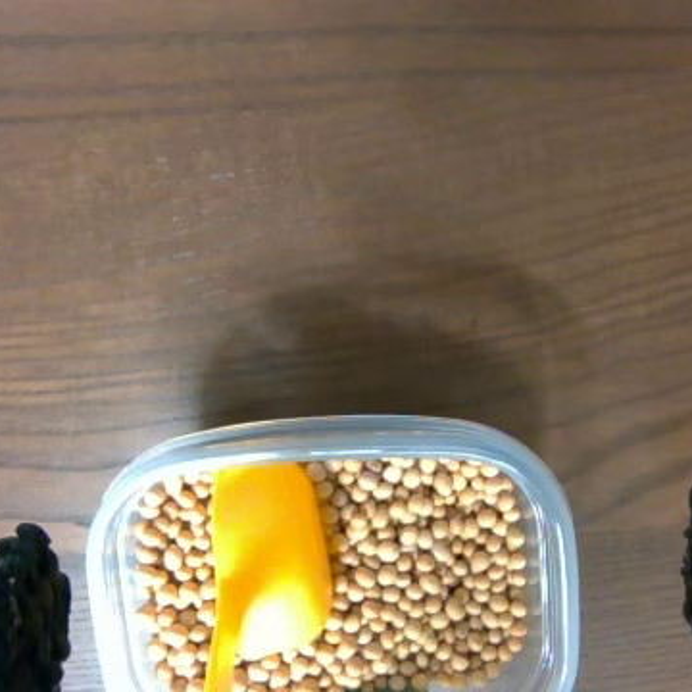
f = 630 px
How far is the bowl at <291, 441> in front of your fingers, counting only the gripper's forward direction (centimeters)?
About 9.8 cm.
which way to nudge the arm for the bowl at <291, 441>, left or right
Left.
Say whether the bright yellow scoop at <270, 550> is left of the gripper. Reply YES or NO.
YES.
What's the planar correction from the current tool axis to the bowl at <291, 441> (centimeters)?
2.0 cm left, then 4.1 cm down.
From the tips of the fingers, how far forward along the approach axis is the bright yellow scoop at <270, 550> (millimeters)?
About 78 mm.
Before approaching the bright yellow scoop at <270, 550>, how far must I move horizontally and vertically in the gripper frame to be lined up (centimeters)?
2.6 cm left, then 6.9 cm down.
